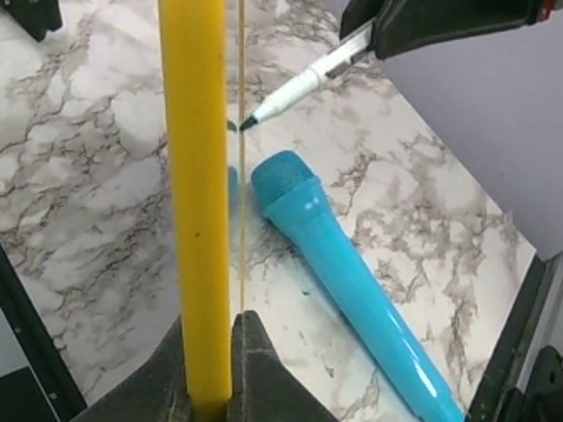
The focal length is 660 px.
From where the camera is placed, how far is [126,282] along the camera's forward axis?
381mm

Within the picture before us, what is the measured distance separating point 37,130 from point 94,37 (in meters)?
0.119

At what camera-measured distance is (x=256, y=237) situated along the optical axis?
18.76 inches

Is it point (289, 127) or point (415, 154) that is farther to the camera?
point (415, 154)

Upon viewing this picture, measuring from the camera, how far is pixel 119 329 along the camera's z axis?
359mm

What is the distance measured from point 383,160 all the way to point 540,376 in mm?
253

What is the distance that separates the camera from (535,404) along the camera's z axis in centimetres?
57.3

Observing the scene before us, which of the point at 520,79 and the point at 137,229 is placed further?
the point at 520,79

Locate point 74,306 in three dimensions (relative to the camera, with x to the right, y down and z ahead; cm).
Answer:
(-11.3, 5.2, 35.0)

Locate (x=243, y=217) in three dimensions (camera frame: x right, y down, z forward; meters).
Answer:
(-0.028, 0.005, 0.468)

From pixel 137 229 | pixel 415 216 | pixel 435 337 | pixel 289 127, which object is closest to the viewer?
pixel 137 229

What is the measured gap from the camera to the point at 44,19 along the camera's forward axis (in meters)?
0.441

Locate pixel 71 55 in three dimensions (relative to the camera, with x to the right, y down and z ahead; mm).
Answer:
(-150, -110, 463)

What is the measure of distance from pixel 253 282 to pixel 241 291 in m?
0.034

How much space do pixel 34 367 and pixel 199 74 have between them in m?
0.263

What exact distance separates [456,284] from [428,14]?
40.6cm

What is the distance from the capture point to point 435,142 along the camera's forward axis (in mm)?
768

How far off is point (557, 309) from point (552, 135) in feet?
0.657

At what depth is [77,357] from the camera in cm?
33.3

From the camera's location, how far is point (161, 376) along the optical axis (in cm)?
10.0

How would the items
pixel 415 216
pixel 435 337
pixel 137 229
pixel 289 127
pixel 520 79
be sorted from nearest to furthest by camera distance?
pixel 137 229, pixel 435 337, pixel 289 127, pixel 415 216, pixel 520 79

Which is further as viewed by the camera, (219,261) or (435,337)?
(435,337)

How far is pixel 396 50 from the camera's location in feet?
0.822
